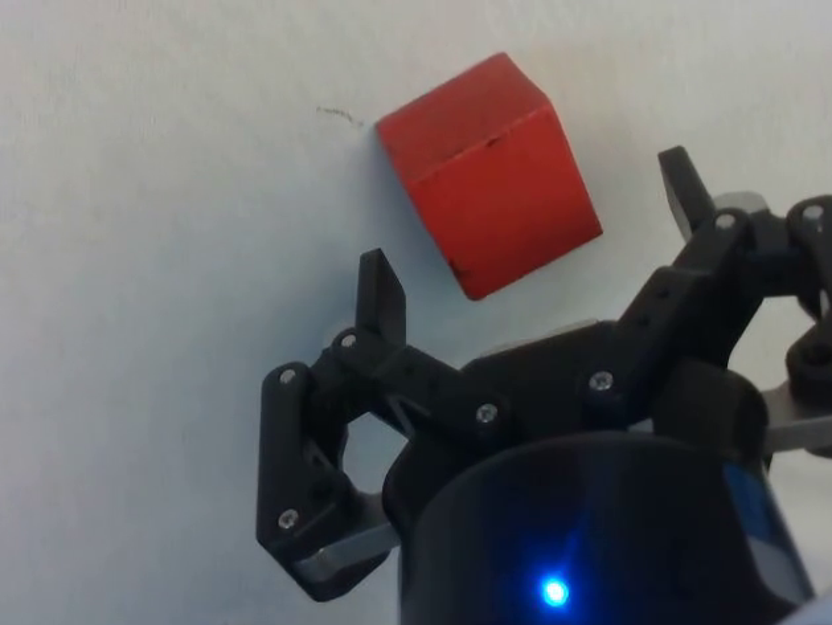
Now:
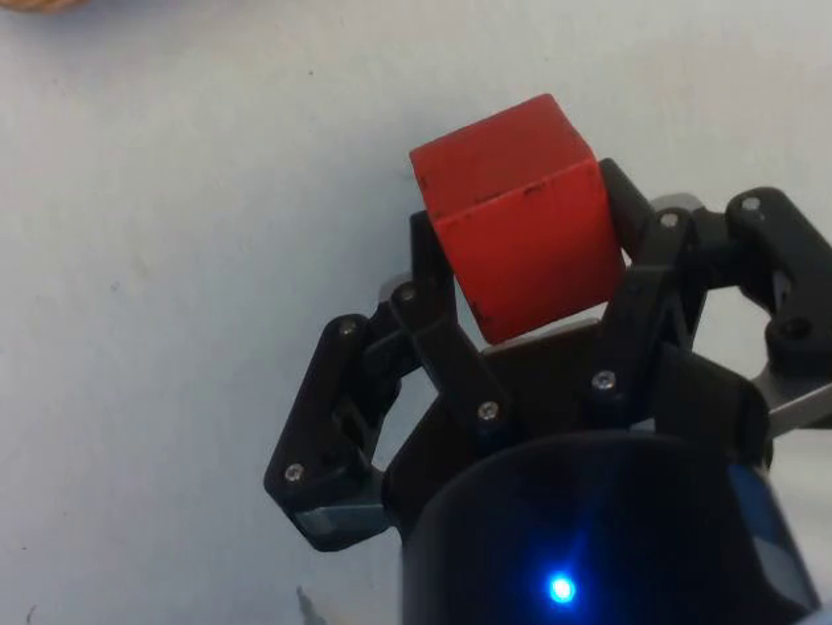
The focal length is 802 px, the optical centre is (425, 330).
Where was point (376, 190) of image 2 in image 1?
[292, 136]
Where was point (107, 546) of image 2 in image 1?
out of view
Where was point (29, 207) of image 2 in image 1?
out of view
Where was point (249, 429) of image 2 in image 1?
[143, 453]
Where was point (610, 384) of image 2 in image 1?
moved
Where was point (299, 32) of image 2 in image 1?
out of view
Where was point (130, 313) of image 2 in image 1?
out of view
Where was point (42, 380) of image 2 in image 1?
out of view
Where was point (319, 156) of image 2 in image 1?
[207, 91]
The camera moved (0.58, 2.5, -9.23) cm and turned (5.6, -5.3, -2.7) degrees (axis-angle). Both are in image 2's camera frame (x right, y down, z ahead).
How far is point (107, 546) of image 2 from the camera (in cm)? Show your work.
Same point in image 1: out of view, so can't triangulate
Estimated depth ≈ 44.7 cm
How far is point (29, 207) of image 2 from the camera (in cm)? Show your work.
Same point in image 1: out of view, so can't triangulate
Estimated depth ≈ 34.8 cm
